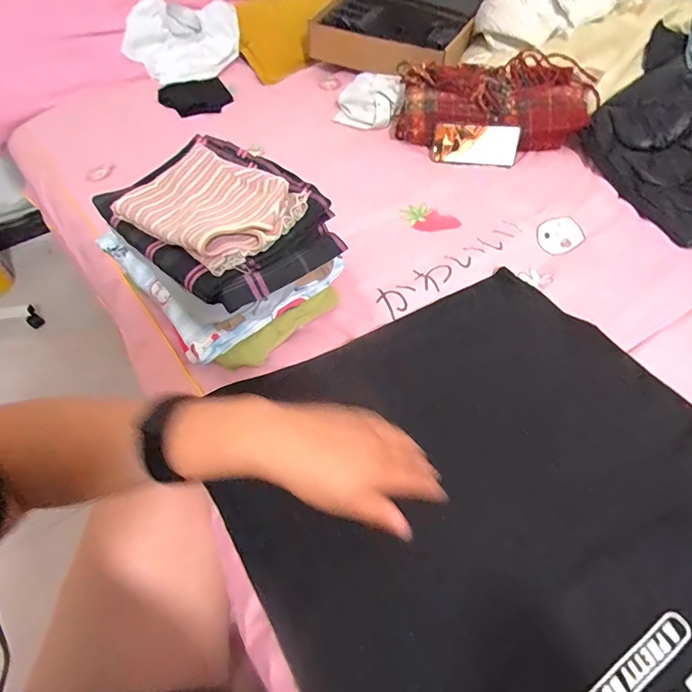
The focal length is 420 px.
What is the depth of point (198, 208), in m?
0.477
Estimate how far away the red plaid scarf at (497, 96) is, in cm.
84.5
